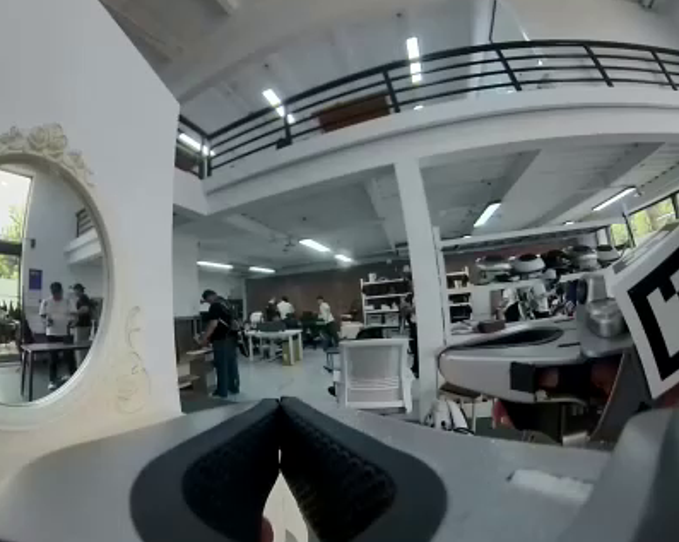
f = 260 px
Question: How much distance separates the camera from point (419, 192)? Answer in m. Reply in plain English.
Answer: Roughly 2.27 m from the viewpoint.

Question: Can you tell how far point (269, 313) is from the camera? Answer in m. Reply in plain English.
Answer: Roughly 5.15 m.

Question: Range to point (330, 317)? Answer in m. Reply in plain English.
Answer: Approximately 5.58 m.

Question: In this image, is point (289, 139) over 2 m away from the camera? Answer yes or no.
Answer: Yes.

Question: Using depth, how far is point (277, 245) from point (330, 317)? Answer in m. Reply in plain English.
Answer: 1.97 m

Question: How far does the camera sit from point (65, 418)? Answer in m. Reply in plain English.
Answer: Around 0.33 m.

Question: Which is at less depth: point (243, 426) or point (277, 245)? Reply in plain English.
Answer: Point (243, 426), by the look of it.

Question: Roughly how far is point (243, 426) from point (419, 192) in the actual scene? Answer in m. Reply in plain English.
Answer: Roughly 2.44 m.

